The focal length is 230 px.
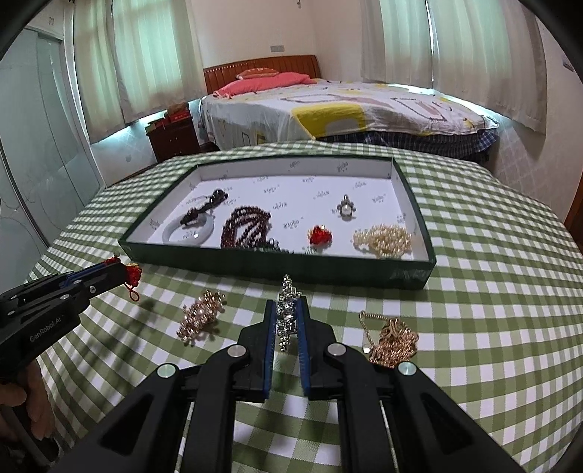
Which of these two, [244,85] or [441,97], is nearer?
[441,97]

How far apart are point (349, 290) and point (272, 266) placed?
6.7cm

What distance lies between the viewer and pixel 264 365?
2.67 inches

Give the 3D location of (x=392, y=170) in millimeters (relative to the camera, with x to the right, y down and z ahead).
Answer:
(147, -98, 303)

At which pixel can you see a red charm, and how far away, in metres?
(319, 236), 0.218 metres

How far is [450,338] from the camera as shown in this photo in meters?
0.131

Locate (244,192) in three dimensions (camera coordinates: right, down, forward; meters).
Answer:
(-0.068, -0.065, 0.328)

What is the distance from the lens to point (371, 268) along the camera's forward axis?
0.537ft

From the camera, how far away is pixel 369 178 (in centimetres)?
32.2

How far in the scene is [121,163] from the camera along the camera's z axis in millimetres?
1931

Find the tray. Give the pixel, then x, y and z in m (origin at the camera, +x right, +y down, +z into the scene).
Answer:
(278, 263), at (-0.011, 0.021, 0.180)

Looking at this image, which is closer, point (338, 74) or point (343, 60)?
point (343, 60)

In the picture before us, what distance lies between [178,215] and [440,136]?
97.0 cm

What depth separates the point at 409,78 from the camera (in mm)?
1290

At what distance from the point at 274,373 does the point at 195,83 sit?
2.530 metres

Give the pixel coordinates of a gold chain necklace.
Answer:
(391, 341)

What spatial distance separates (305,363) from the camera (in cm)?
6.9

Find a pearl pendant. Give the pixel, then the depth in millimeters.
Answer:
[346, 209], 247 millimeters

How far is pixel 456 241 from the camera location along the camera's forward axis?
8.20 inches

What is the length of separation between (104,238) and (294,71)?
9.123ft

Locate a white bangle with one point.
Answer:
(188, 229)

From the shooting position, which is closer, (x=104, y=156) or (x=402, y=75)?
(x=402, y=75)
